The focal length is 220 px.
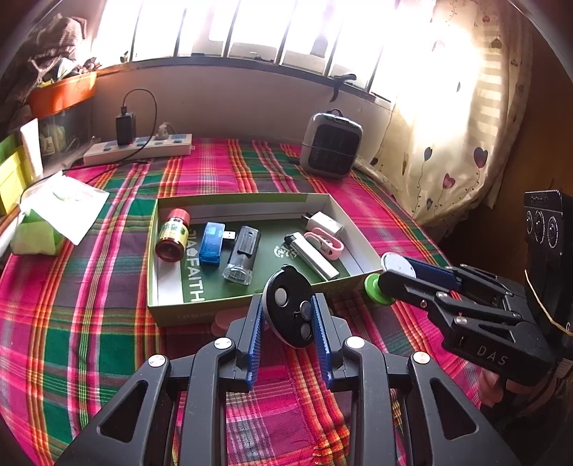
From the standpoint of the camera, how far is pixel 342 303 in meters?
0.230

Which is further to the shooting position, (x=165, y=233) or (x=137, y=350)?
(x=165, y=233)

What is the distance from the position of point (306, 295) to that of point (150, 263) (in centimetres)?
13.7

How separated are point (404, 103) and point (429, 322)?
24.03 inches

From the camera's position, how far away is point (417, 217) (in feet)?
1.820

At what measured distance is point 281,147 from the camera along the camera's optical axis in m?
0.547

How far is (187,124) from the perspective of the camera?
1.630 ft

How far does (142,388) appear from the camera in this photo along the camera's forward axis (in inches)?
2.02

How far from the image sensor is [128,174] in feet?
1.025

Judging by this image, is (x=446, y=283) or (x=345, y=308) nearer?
(x=446, y=283)

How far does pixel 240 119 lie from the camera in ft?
1.721

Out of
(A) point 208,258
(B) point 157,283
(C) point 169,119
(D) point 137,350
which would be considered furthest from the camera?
(C) point 169,119

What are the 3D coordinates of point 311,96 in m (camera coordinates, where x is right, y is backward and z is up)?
(0.072, -0.512, 0.409)

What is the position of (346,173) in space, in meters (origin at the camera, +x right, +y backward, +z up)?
(0.134, -0.455, 0.154)

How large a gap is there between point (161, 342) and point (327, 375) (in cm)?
15.1

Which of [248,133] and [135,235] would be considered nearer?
[135,235]

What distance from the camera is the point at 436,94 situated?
449 mm

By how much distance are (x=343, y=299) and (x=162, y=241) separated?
0.652 feet

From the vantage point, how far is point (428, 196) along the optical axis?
0.540 meters

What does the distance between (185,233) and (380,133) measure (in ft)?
2.198

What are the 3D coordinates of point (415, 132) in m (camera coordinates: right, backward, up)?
(0.390, -0.516, 0.334)

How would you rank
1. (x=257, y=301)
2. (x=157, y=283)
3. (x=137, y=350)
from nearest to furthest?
(x=257, y=301)
(x=137, y=350)
(x=157, y=283)

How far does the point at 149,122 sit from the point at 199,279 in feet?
1.759
